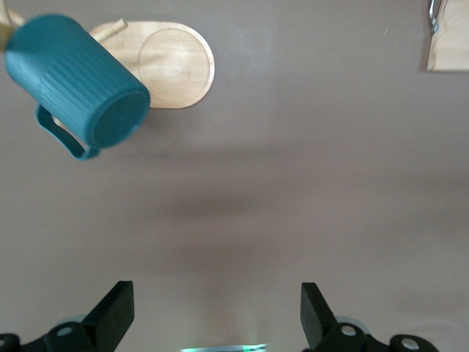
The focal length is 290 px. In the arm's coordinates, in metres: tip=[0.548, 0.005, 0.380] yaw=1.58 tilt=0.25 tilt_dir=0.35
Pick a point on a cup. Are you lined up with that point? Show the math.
Cup: at (78, 84)
Spot straight below the gripper: (213, 146)
Offset right in the image ≈ -0.108 m
Offset up in the image ≈ 0.114 m
Image right, in the arm's axes = (cos(yaw), sin(yaw)) = (cos(1.58), sin(1.58)) = (-0.009, 1.000)
Image up, in the arm's axes = (-sin(yaw), cos(yaw)) = (-1.000, -0.009)
Move = offset right × image right + offset up × image up = -0.108 × (-0.009, 1.000) + 0.114 × (-1.000, -0.009) = (-0.113, -0.109) m
New position = tip + move = (0.548, 0.005) + (-0.113, -0.109) = (0.435, -0.104) m
Length of the move = √((-0.113)² + (-0.109)²) = 0.157 m
Lined up (within 0.02 m)? 0.157 ≥ 0.02, so no
